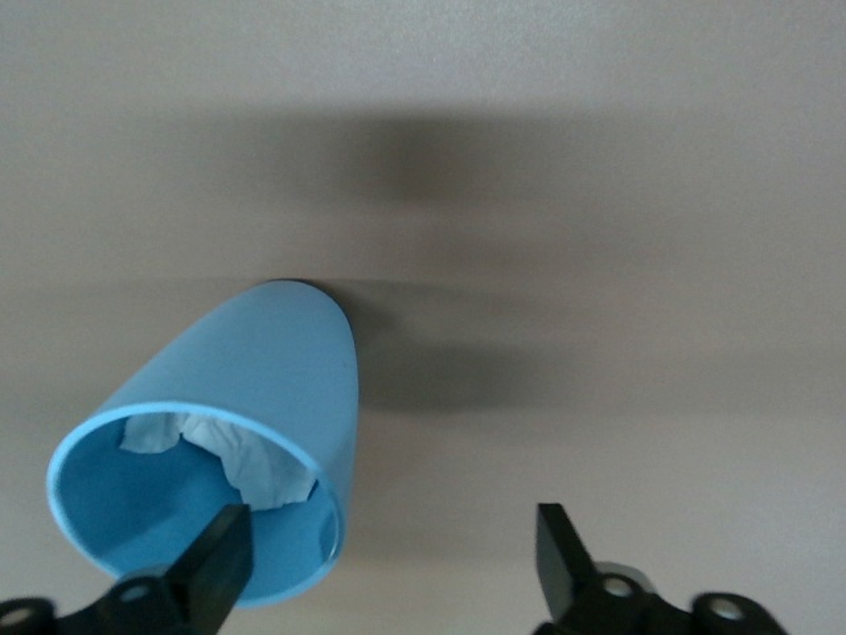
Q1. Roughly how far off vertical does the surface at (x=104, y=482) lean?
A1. 2 degrees

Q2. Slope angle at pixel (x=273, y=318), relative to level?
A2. 82 degrees

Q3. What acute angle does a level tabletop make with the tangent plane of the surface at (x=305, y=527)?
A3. 85 degrees

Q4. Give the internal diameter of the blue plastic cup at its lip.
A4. 7 cm

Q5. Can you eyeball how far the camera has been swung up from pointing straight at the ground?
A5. 27 degrees

